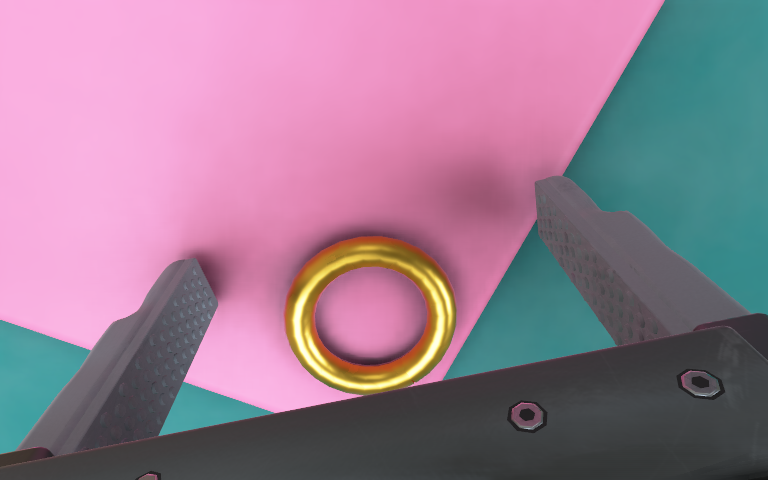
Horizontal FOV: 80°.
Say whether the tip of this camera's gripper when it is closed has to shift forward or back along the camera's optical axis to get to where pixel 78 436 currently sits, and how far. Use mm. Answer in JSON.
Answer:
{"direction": "back", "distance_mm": 62}

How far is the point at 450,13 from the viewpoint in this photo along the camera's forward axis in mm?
140

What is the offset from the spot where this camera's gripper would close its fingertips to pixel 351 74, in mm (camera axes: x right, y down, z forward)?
(-5, -53, -9)

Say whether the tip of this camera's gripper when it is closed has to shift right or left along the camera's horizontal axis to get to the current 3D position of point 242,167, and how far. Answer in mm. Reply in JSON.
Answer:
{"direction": "left", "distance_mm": 40}

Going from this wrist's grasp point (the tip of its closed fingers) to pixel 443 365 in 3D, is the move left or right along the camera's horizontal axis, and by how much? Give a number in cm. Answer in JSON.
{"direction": "right", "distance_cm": 2.8}

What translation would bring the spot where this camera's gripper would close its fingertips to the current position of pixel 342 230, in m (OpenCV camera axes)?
(-0.009, -0.005, 0.006)

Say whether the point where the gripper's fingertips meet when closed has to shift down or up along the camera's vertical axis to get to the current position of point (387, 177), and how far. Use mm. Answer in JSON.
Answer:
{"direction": "up", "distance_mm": 23}

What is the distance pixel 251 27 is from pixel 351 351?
11.4cm

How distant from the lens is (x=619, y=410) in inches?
2.15

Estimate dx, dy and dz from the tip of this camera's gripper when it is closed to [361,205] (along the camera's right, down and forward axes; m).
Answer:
(-0.002, -0.014, 0.004)

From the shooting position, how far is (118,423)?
10.1cm

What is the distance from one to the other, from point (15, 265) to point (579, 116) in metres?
0.194

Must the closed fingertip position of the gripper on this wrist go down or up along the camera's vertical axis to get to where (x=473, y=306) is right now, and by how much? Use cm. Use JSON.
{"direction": "down", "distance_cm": 2.3}

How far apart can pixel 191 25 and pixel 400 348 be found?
5.02 inches

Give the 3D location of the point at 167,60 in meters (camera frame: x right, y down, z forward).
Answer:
(-0.065, -0.054, 0.139)

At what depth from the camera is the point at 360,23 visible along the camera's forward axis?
139mm

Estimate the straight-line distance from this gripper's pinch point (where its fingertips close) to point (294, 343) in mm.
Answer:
43

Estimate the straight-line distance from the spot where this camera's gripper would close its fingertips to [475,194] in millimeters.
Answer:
41

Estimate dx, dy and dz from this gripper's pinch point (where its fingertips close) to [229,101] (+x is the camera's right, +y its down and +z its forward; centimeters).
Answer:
(-4.3, -4.5, -0.9)

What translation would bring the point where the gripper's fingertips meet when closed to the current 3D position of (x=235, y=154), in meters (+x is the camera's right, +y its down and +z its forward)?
(-0.042, -0.029, -0.004)
